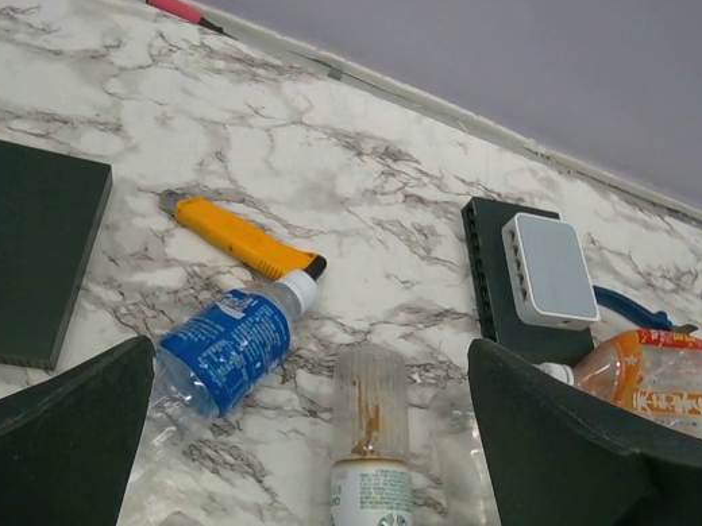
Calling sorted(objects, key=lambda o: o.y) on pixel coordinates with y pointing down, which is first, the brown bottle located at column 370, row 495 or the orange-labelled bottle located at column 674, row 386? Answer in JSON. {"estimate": "the orange-labelled bottle"}
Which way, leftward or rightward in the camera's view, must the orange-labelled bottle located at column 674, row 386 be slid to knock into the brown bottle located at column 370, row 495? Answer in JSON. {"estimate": "leftward"}
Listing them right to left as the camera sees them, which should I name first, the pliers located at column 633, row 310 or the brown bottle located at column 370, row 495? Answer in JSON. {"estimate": "the pliers"}
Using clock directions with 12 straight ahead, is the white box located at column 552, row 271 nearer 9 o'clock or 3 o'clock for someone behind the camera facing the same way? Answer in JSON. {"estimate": "3 o'clock"}
